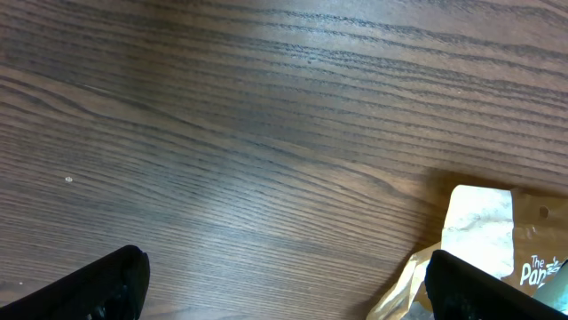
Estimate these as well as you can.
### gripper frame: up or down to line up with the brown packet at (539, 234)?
down

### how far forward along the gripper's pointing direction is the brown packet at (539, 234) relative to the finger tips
7.5 cm

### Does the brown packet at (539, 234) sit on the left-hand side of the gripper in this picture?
no

